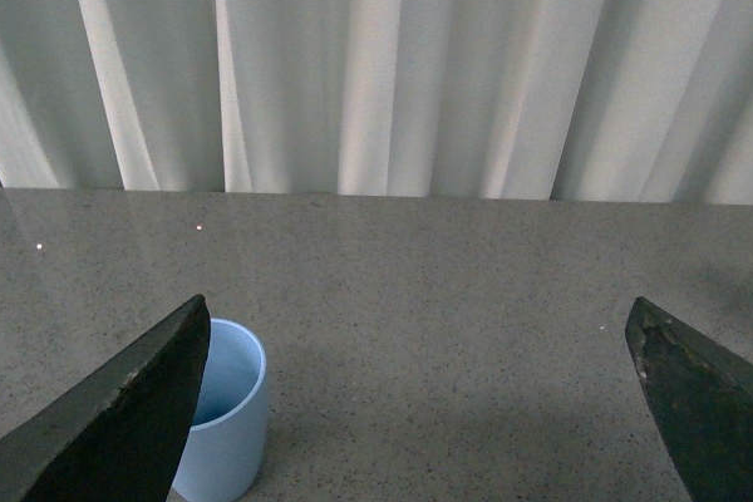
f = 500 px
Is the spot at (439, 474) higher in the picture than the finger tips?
No
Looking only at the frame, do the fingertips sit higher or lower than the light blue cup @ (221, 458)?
Higher
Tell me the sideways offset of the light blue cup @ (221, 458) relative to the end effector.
Left: 0.091 metres
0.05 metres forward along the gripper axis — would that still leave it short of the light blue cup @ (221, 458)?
Yes
